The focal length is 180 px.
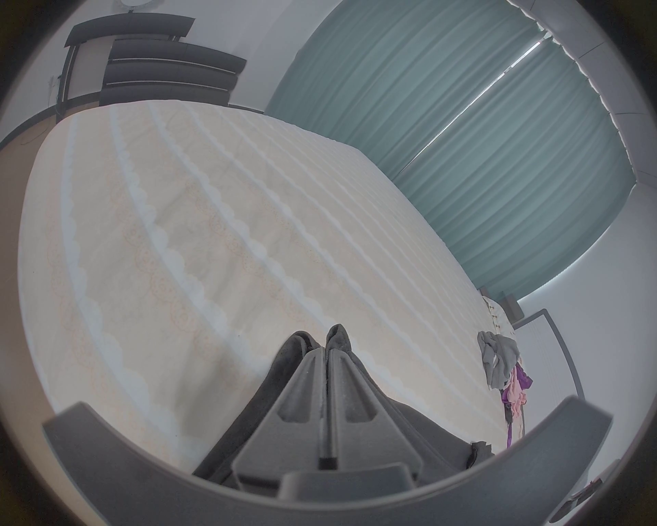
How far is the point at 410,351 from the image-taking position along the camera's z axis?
235 millimetres

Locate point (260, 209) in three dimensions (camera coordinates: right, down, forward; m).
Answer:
(-0.085, -0.068, 0.212)

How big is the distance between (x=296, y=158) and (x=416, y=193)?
1346mm

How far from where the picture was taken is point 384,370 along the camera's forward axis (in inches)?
7.41

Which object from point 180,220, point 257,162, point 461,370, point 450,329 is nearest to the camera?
point 180,220

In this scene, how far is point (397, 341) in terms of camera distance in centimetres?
23.0

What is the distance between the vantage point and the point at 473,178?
42.63 inches

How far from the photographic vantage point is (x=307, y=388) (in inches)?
2.49

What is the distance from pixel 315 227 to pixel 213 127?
0.941 ft

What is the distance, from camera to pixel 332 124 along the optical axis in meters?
1.419

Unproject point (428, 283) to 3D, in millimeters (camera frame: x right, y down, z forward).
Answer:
(264, 53, 427)

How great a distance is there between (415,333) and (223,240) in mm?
308

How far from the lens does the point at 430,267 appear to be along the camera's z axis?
52.6cm

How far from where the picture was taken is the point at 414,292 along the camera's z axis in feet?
1.131

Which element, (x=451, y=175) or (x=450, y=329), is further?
(x=451, y=175)

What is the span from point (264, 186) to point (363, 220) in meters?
0.221

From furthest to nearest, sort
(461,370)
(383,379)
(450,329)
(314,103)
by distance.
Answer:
1. (314,103)
2. (450,329)
3. (461,370)
4. (383,379)

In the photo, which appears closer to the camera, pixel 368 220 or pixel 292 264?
pixel 292 264

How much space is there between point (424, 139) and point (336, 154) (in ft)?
3.485

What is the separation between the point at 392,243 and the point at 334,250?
217 mm

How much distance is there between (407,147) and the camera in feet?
4.053

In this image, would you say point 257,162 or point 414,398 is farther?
point 257,162

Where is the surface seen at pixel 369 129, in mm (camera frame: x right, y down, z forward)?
(363, -1166, 1303)
